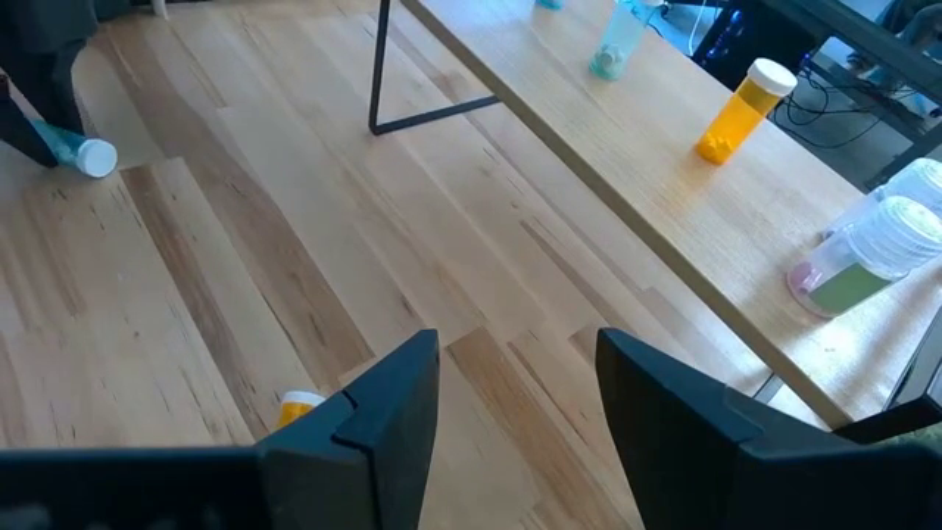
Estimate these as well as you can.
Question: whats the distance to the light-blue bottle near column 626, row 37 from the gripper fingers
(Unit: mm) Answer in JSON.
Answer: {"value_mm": 289}

